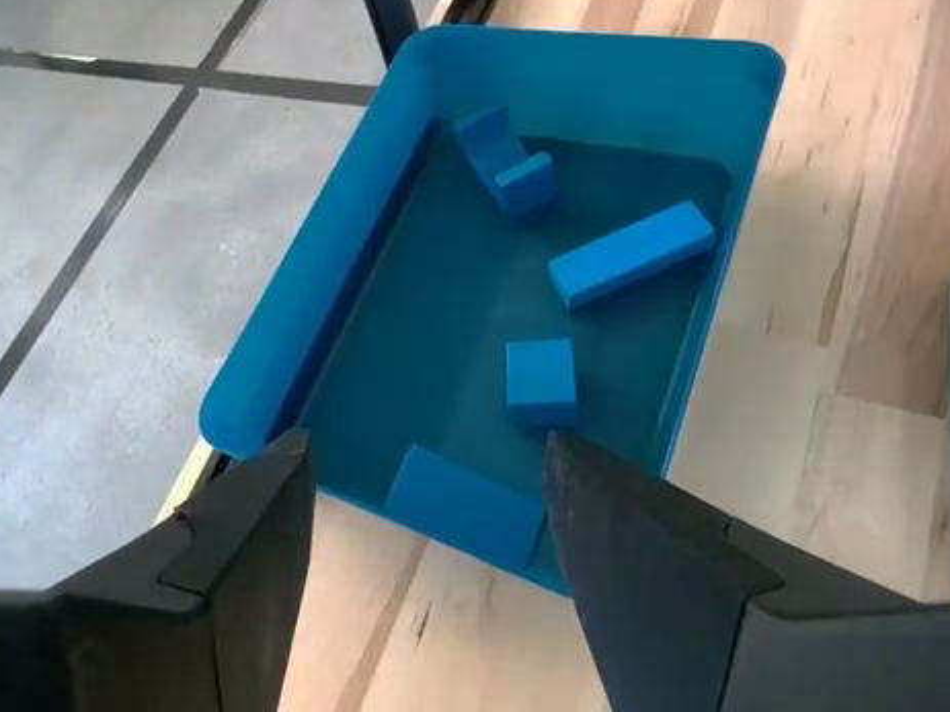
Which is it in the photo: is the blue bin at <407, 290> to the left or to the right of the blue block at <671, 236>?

Left.

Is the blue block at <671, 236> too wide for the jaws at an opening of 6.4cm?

No.

